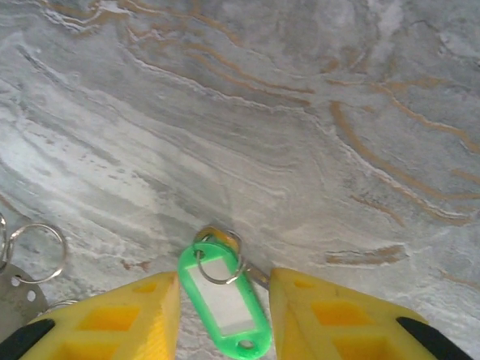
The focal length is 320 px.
Compute the distance between the fingertips and the green key located at column 225, row 299. I need it in cm.
2.1 centimetres

